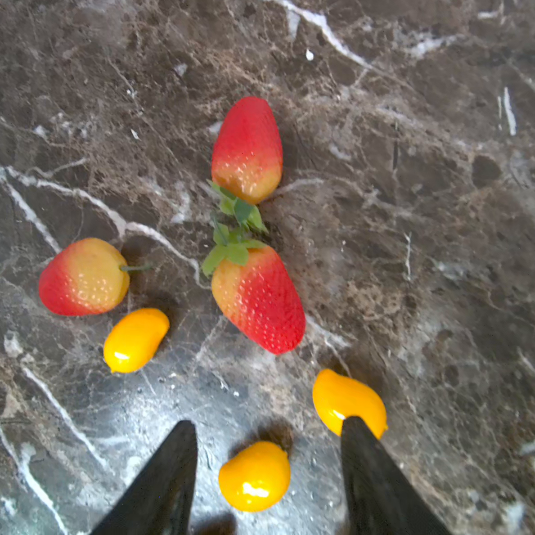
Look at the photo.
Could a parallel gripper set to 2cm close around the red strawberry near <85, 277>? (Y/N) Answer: N
